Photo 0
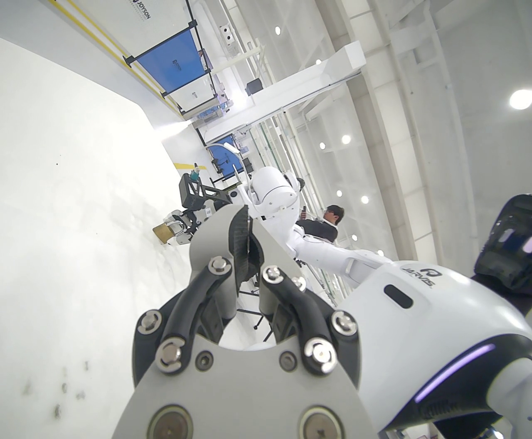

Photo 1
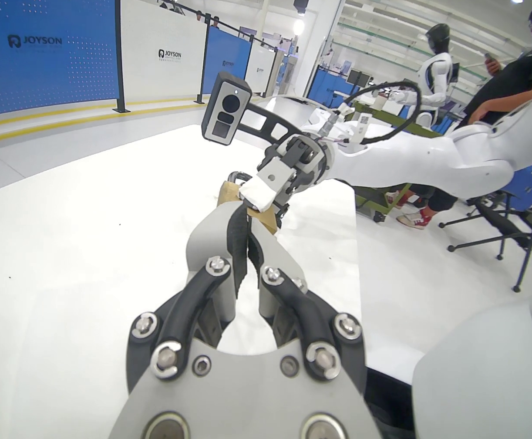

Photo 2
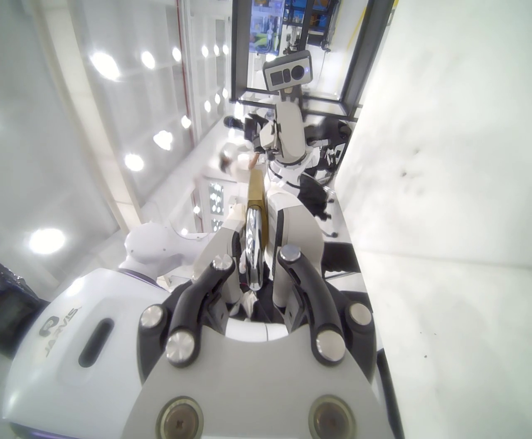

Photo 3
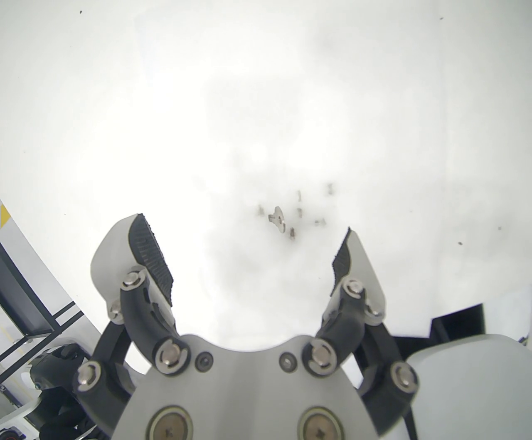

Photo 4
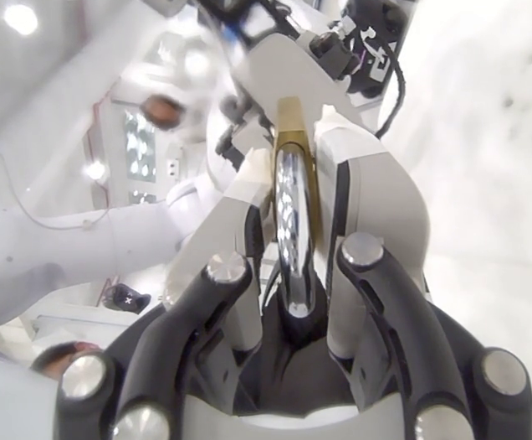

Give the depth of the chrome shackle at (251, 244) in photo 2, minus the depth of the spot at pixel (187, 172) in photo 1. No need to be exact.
-0.4m.
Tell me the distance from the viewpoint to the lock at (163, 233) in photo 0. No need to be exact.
0.4m.
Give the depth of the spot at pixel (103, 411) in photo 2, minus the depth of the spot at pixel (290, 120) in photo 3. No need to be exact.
0.1m.
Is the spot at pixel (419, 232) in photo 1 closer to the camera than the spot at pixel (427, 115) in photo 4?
No.
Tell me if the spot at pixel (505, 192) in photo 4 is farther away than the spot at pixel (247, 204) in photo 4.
Yes.
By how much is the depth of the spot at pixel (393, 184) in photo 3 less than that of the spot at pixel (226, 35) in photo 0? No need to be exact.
4.0m.
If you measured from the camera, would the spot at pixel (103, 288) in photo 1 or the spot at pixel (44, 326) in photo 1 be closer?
The spot at pixel (44, 326) in photo 1.
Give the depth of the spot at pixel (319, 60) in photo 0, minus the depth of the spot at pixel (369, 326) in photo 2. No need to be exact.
3.7m.
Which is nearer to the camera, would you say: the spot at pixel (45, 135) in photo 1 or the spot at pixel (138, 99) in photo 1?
The spot at pixel (45, 135) in photo 1.
